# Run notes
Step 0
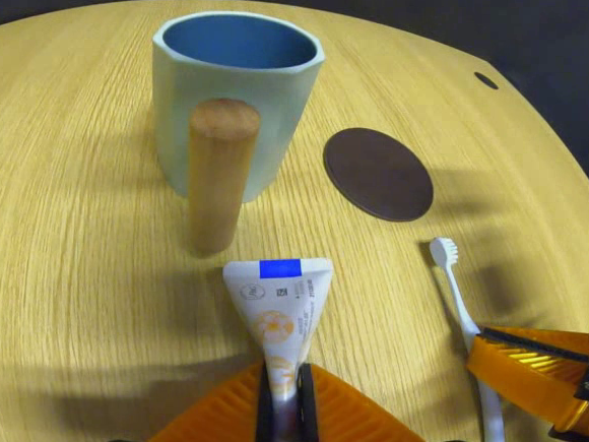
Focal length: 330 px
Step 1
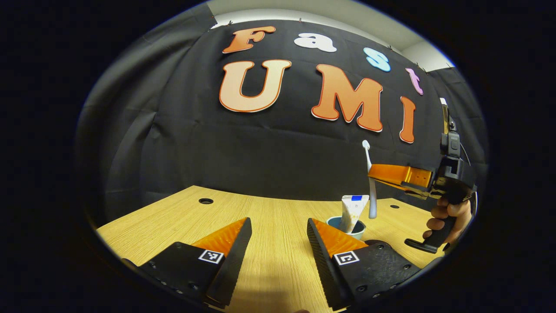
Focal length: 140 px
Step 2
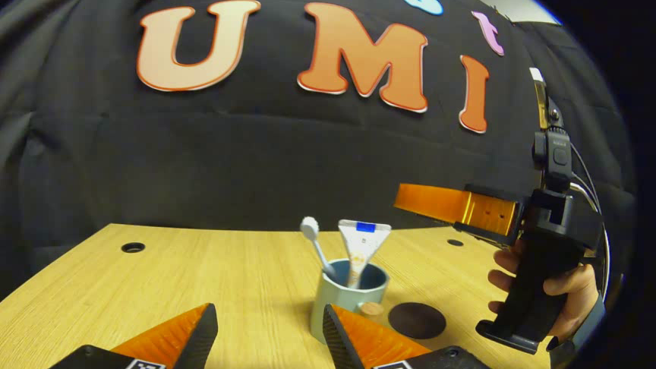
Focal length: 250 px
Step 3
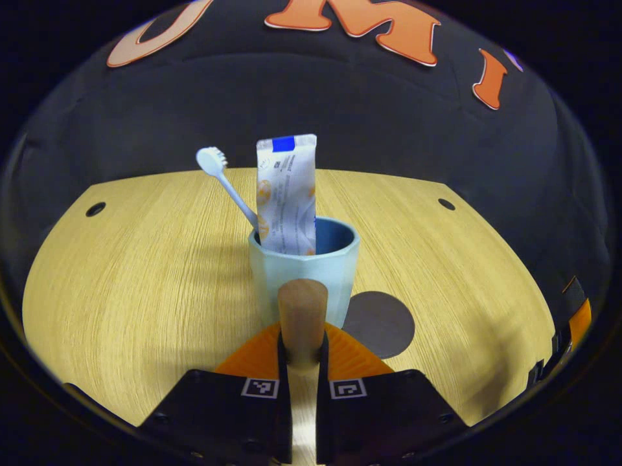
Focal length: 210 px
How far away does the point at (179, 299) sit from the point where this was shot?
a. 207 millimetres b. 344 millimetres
a

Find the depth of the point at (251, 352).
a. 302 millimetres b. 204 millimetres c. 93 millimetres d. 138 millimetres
c

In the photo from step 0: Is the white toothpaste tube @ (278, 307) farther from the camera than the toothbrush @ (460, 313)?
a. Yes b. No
b

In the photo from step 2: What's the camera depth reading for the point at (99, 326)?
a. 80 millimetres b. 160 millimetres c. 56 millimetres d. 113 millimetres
b

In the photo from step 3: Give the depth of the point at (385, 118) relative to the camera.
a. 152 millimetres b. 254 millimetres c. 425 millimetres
c

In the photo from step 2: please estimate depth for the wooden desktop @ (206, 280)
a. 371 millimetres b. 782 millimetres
a

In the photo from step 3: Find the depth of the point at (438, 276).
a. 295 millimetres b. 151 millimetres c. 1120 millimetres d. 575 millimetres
a

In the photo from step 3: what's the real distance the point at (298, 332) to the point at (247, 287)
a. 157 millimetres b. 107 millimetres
a

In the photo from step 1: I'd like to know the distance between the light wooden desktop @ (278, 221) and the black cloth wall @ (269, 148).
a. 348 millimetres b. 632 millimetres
a

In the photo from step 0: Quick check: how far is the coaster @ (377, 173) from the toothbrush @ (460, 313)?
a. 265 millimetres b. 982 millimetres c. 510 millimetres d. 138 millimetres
d

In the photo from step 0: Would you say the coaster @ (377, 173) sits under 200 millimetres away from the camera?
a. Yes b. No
b

